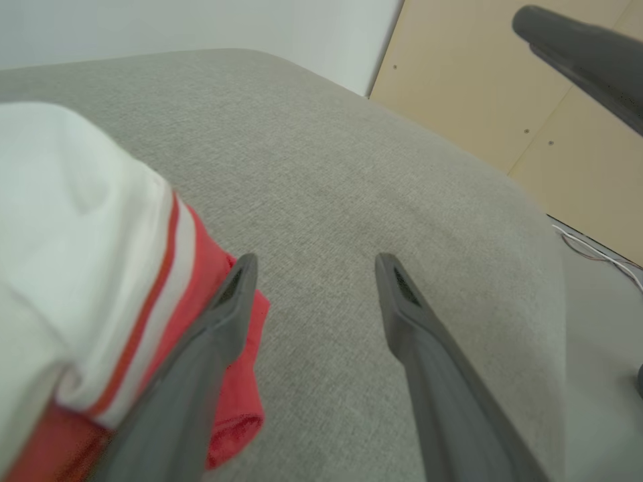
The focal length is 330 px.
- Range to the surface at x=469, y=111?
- 87.4 centimetres.
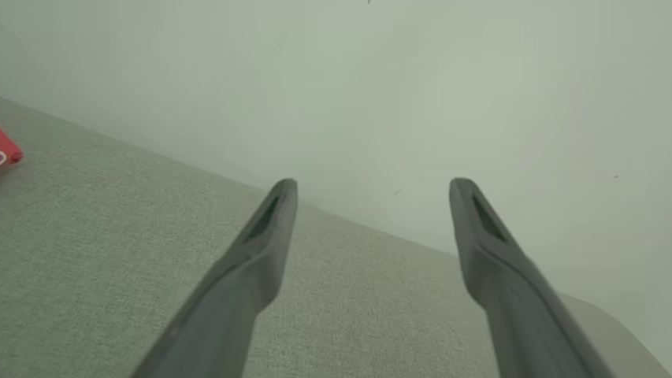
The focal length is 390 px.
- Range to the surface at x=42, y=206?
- 26.3 centimetres.
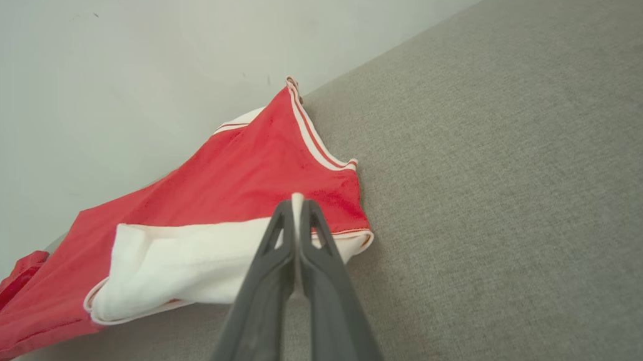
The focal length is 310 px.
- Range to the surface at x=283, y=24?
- 49.2 centimetres.
